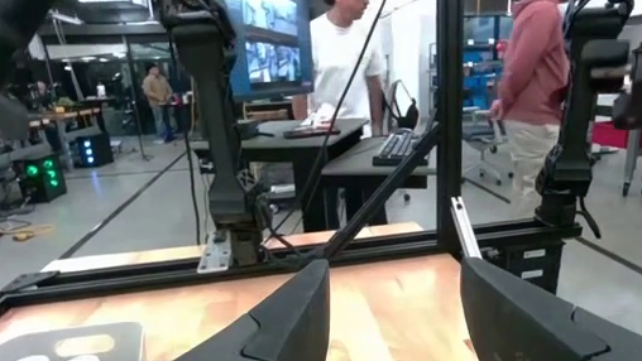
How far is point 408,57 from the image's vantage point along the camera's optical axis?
461.0 centimetres

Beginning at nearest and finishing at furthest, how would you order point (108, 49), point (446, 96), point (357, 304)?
point (357, 304) < point (446, 96) < point (108, 49)

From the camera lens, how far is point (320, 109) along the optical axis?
148.4cm

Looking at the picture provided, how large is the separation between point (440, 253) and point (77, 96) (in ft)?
20.075

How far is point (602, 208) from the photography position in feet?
10.713

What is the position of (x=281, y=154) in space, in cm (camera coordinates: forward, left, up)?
(119.5, 11.1, 7.3)

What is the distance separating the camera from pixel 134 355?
427mm

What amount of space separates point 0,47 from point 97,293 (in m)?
0.484

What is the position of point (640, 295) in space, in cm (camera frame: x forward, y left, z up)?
(198.7, -168.8, -61.0)

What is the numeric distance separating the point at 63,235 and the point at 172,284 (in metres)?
3.600

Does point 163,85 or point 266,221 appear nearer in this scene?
point 266,221

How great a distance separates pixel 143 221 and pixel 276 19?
9.913 ft

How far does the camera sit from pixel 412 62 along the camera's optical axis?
461.1 cm

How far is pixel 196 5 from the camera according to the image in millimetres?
549

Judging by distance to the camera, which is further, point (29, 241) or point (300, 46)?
point (29, 241)

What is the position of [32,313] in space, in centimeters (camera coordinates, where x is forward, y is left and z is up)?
(63.5, 43.0, -20.0)

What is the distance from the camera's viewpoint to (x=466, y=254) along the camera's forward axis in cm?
66.7

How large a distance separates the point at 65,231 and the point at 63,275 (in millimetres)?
3588

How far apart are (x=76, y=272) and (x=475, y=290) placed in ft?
2.643

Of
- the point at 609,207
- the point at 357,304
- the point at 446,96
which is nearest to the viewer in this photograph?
the point at 357,304

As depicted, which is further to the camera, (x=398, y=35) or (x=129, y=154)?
(x=129, y=154)

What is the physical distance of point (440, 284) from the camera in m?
0.628

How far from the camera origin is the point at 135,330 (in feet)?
1.429
